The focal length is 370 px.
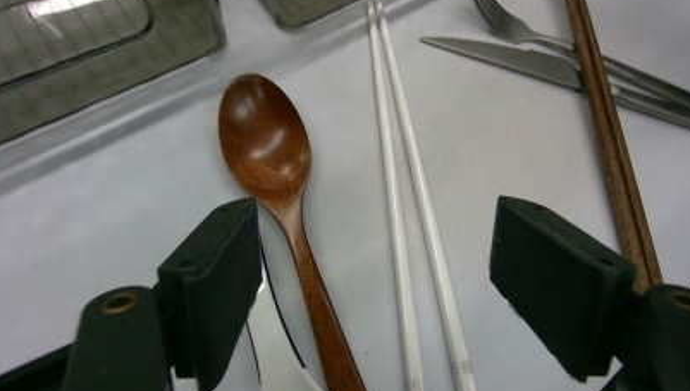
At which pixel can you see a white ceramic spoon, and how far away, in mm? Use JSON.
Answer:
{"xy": [276, 350], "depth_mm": 160}

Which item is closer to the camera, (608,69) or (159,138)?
(159,138)

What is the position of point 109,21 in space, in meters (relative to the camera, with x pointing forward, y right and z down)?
(0.154, -0.098, -0.072)

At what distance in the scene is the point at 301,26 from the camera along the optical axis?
0.725 ft

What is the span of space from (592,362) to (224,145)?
0.526 ft

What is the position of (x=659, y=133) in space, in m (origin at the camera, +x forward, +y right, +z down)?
(0.233, 0.200, -0.039)

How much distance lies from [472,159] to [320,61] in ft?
0.337

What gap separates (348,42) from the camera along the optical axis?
22.3 cm

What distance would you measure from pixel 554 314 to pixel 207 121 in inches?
6.87

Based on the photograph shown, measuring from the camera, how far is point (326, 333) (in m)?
0.160

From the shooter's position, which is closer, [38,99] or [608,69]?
[38,99]

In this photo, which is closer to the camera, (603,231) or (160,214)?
(160,214)

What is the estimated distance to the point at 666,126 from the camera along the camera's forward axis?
0.775 ft

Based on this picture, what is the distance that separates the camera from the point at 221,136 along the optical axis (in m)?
0.179

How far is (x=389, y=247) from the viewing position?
0.604 feet

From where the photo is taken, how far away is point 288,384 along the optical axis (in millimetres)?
157

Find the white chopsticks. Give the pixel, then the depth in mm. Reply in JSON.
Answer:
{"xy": [420, 186], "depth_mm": 195}

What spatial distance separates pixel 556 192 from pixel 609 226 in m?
0.034

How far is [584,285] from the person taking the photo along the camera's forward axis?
0.069m
